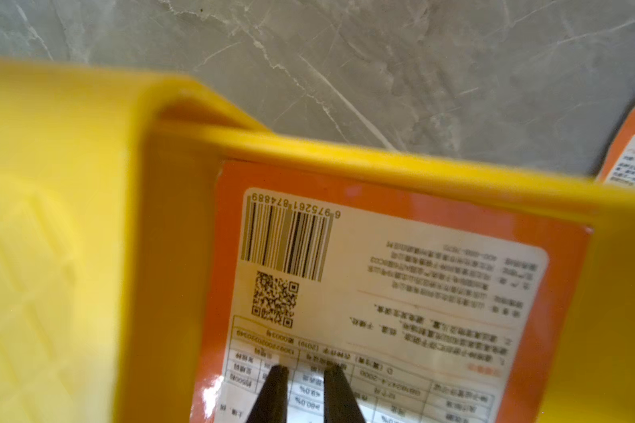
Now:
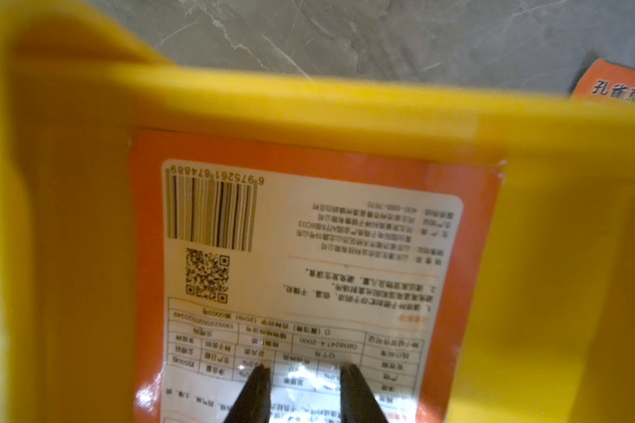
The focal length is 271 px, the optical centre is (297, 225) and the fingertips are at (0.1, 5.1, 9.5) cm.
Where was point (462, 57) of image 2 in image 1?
[502, 82]
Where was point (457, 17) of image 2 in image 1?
[498, 43]
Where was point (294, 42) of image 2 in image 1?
[330, 64]
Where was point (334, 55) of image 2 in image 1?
[369, 77]
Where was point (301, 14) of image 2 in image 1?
[339, 37]
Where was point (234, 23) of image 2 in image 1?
[273, 44]
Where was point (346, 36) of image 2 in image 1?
[382, 59]
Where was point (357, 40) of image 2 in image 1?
[393, 63]
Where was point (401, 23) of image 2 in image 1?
[439, 47]
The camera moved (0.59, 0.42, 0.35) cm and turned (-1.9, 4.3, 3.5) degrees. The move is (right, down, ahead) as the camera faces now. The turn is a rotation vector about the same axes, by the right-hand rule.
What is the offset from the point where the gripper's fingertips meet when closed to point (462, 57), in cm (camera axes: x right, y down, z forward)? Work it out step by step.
Match in image 1: (502, 82)
Lens distortion: small, but non-square pixels can throw off triangulation
Depth by eye ≈ 20.5 cm
Right of the camera ≈ 12.5 cm
Down from the camera ≈ -12.0 cm
From the fingertips = (right, down, depth) − fingertips = (12.5, -12.0, 20.5) − (0.1, 5.1, 9.5) = (12.4, -17.1, 11.0) cm
Between the fingers? no
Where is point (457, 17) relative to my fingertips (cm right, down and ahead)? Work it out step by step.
Match in image 1: (498, 43)
Lens distortion: small, but non-square pixels can throw off triangulation
Depth by eye ≈ 20.3 cm
Right of the camera ≈ 12.0 cm
Down from the camera ≈ -14.7 cm
From the fingertips = (right, down, depth) − fingertips = (12.0, -14.7, 20.3) − (0.1, 5.1, 9.5) = (11.9, -19.8, 10.8) cm
Between the fingers? no
